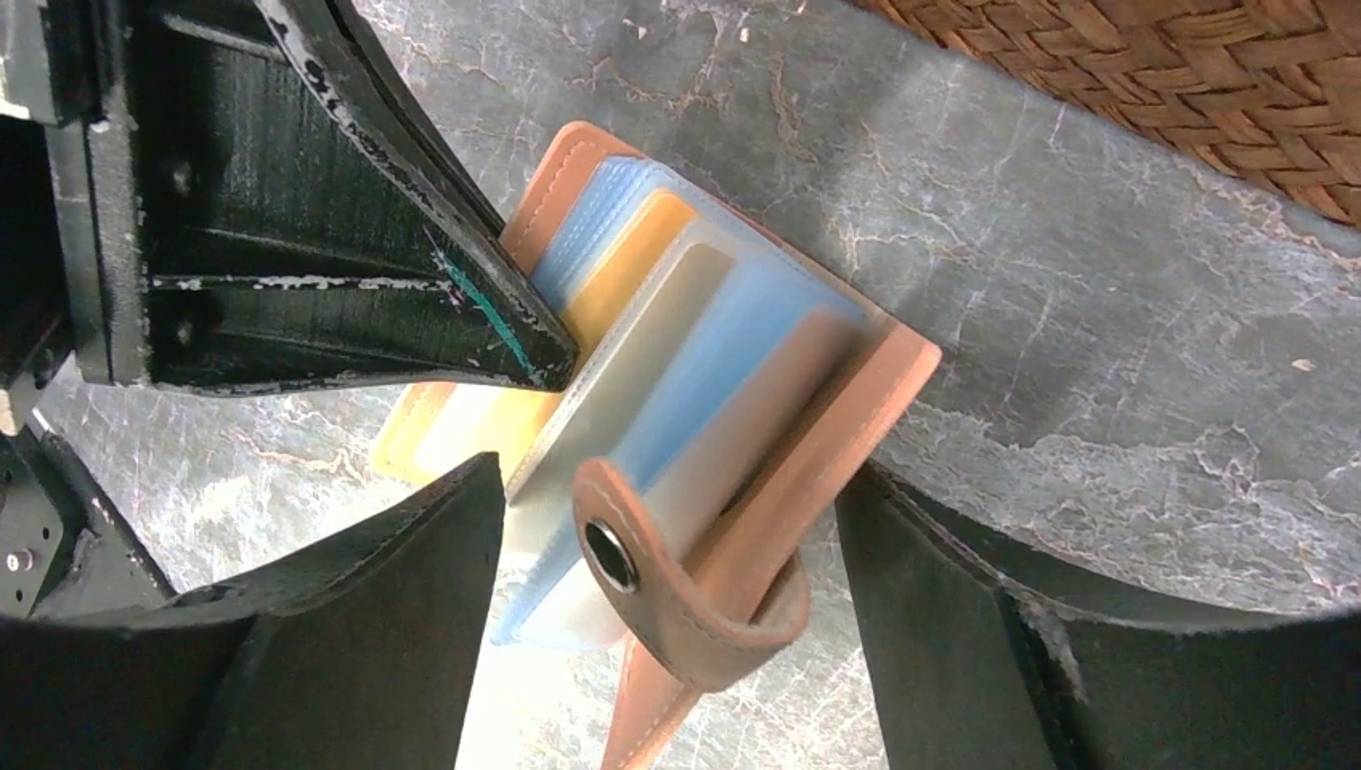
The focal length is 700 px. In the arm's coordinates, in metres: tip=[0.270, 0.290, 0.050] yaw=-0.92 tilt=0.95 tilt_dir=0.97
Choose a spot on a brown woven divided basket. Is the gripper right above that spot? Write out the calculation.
Brown woven divided basket: pixel (1226, 76)
Where the gripper would land: (669, 465)
Error right in the image: about 0.097 m
Error up in the image: about 0.066 m
Image right, in the arm's axes = (cos(yaw), sin(yaw)) = (cos(-0.92), sin(-0.92)) = (0.606, -0.796)
Image up, in the arm's axes = (-sin(yaw), cos(yaw)) = (0.796, 0.606)
Move = error right * image right + error up * image up = 0.097 * (0.606, -0.796) + 0.066 * (0.796, 0.606) = (0.111, -0.037) m
Target = tip + move = (0.270, 0.290) + (0.111, -0.037) = (0.381, 0.253) m
Length of the move = sqrt(0.111^2 + (-0.037)^2) = 0.117 m
Lined up (within 0.02 m)? 0.117 >= 0.02, so no
